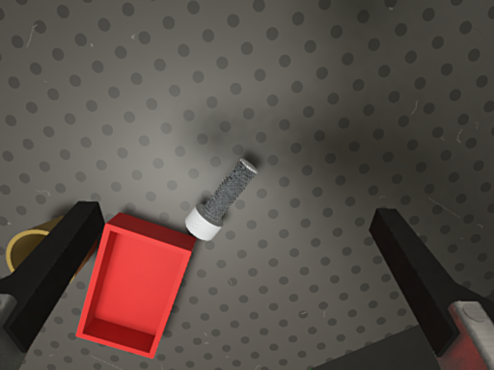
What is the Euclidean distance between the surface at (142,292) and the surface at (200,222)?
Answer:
~91 millimeters
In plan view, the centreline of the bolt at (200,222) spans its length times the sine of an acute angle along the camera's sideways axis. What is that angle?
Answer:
~38°
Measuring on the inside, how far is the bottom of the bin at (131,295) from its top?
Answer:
~18 millimeters
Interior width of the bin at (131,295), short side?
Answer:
~54 millimeters
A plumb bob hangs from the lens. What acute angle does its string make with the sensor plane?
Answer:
~75°
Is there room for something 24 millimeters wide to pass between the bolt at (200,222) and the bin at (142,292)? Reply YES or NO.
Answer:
NO
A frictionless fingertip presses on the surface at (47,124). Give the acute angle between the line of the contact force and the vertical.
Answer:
~0°
